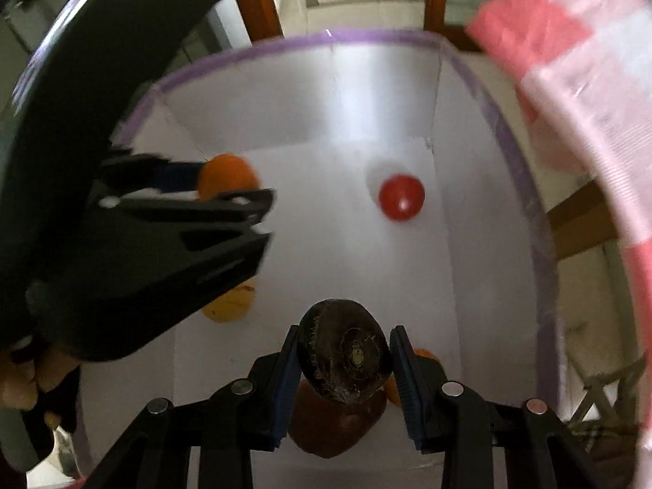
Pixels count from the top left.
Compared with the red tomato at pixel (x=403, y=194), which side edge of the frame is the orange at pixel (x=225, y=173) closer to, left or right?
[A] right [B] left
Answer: B
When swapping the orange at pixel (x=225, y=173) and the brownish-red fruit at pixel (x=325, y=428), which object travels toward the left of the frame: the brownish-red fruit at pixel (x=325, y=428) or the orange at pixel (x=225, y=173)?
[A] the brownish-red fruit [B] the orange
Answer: A
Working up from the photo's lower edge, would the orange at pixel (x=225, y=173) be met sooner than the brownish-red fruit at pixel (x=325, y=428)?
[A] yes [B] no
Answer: B
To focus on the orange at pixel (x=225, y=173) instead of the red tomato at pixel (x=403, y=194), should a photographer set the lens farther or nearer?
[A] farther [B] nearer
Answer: B
